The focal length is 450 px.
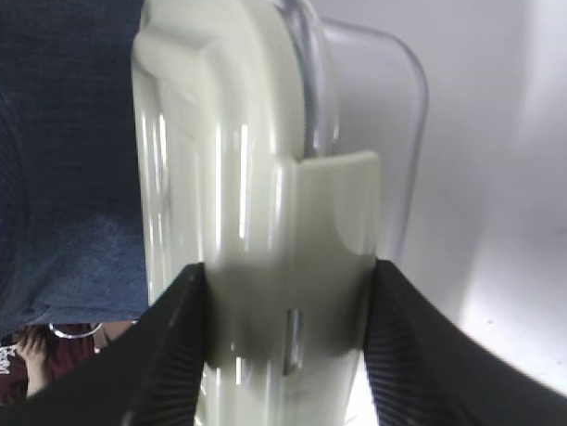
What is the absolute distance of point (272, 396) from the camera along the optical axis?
11.2 centimetres

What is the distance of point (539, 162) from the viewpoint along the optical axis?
0.109 metres

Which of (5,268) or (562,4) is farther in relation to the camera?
(5,268)

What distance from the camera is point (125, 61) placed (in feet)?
0.580

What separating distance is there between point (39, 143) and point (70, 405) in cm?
12.9

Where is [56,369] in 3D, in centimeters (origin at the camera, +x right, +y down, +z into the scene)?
(-76.1, 52.3, 157.1)

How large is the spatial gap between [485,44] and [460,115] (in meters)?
0.019

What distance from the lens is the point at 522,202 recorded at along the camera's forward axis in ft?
0.373

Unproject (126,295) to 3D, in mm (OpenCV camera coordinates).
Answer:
(-78, 41, 229)

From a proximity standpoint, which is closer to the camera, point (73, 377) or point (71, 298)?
point (73, 377)

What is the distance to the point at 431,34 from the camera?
129 millimetres

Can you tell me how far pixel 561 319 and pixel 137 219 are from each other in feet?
0.522

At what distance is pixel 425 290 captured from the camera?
0.476 ft

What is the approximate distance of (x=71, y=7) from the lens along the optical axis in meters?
0.165

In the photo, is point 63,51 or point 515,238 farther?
point 63,51

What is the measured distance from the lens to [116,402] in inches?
2.51

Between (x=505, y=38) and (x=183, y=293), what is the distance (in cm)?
9.8
